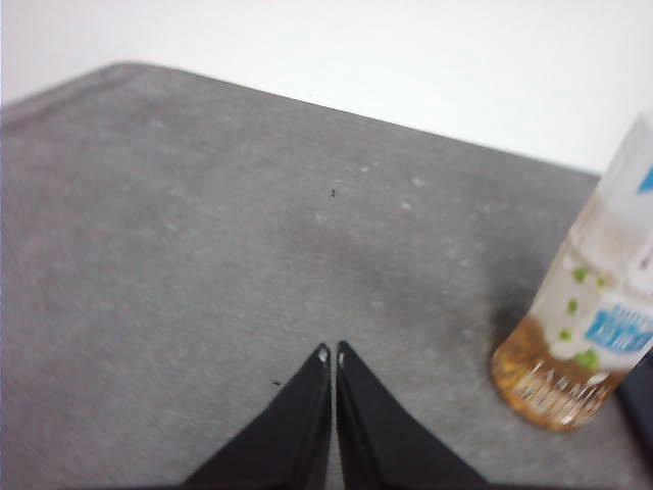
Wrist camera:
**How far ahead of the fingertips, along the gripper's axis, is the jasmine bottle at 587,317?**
Around 10.3 centimeters.

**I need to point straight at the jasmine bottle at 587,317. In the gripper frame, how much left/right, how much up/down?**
12.7 centimeters to the right and 4.6 centimeters down.

